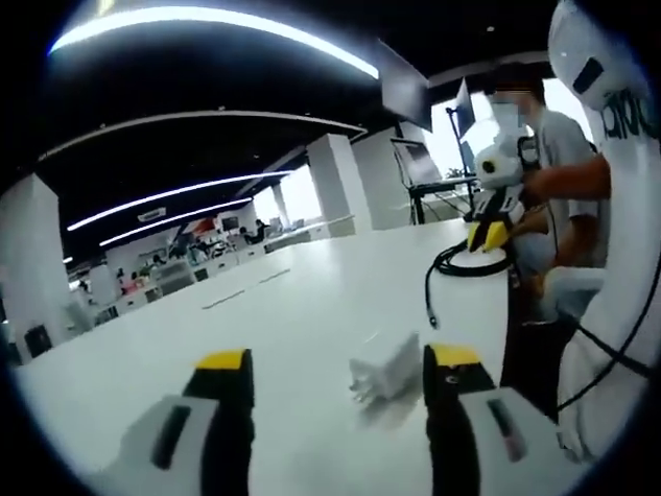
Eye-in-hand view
From the lens, point column 305, row 312 is about thirty-three centimetres away.
Measured from the camera, the closer of point column 458, row 260 and point column 405, row 233 is point column 458, row 260.
The depth of point column 487, row 116 is two hundred eighty-six centimetres.
Point column 495, row 273 lies at roughly twenty-four centimetres from the camera.
The image puts point column 288, row 179 at a depth of five hundred ninety-six centimetres.
From the lens, point column 362, row 213 is about four hundred seventy-nine centimetres away.
Going straight from point column 495, row 273 to point column 458, row 260 covers ten centimetres.
